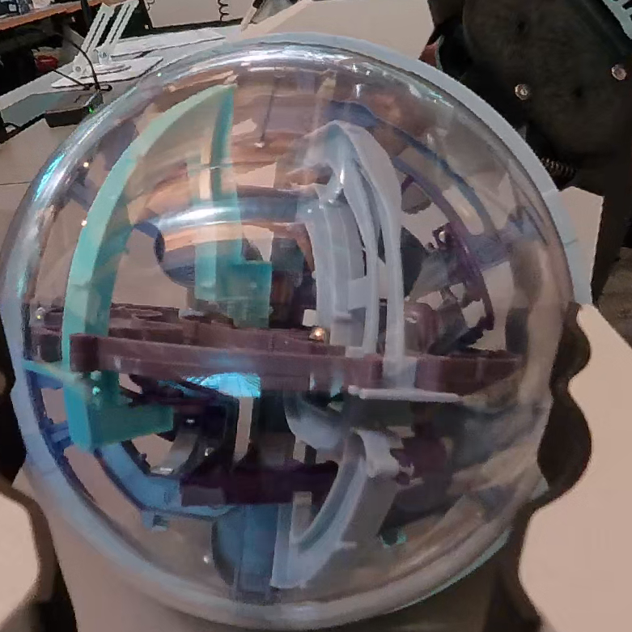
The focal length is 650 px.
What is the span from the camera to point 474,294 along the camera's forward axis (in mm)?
134

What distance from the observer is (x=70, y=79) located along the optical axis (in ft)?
3.952

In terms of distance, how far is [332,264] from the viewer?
127mm

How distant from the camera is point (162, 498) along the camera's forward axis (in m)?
0.132

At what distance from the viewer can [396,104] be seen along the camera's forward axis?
0.140 metres

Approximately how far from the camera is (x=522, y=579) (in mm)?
72

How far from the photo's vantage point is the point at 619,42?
24.7 cm

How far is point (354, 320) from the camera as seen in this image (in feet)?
0.411

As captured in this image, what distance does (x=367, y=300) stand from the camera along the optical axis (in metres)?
0.125
